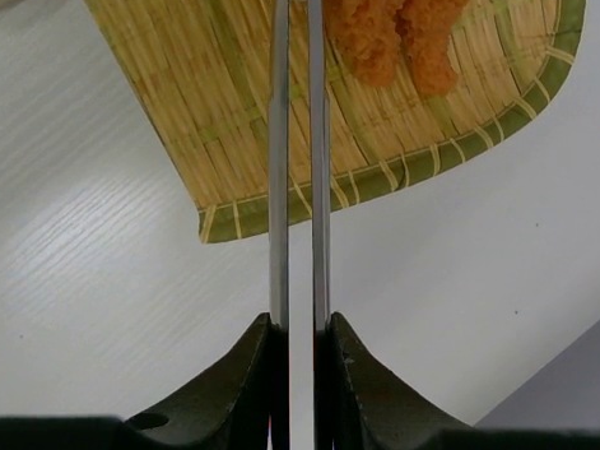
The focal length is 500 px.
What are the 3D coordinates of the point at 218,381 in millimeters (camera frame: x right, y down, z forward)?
(-15, 29, 91)

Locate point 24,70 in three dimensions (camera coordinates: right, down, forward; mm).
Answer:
(-108, -60, 201)

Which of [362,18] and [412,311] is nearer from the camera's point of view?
[362,18]

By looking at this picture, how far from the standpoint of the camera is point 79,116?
213 mm

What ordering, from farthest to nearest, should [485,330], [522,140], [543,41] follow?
[485,330]
[522,140]
[543,41]

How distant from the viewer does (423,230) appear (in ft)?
0.972

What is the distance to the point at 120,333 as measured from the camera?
0.839 ft

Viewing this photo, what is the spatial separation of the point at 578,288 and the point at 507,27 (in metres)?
0.218

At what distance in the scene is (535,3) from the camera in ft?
0.785

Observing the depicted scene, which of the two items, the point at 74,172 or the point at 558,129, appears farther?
the point at 558,129

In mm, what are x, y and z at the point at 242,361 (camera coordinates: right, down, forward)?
(-12, 28, 102)

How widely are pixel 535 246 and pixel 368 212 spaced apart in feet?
0.443

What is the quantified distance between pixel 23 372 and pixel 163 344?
6.8 centimetres

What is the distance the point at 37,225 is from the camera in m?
0.223

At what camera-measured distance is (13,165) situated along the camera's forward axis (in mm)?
211

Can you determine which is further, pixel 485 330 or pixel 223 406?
pixel 485 330

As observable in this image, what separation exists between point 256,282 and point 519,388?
25.5 centimetres

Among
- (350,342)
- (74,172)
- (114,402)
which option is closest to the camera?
(350,342)

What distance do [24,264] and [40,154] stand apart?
0.052 meters

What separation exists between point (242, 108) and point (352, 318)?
14.9 cm

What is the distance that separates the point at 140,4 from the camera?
0.184 meters

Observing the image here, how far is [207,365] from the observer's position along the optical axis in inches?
11.06

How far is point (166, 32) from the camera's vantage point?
0.192 metres
